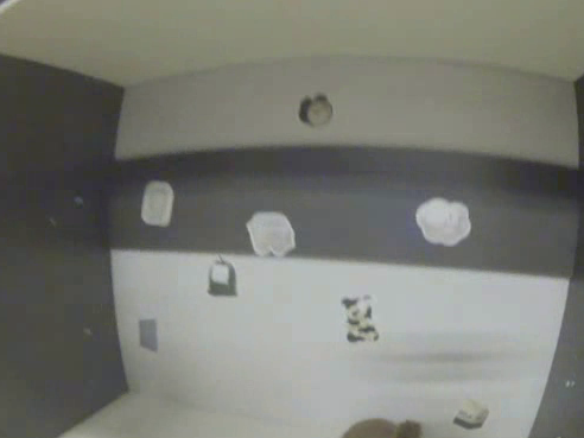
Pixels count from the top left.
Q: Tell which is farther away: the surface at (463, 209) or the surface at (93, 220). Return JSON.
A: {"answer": "surface at (93, 220)"}
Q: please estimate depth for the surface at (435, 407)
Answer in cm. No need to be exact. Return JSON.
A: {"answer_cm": 32}
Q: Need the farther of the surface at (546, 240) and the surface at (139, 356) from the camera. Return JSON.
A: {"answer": "surface at (139, 356)"}
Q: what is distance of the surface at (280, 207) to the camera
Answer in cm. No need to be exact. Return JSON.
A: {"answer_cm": 37}
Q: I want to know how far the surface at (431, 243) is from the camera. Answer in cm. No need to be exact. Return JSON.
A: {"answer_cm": 32}
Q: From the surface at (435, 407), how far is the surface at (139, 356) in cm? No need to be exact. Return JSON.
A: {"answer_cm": 36}
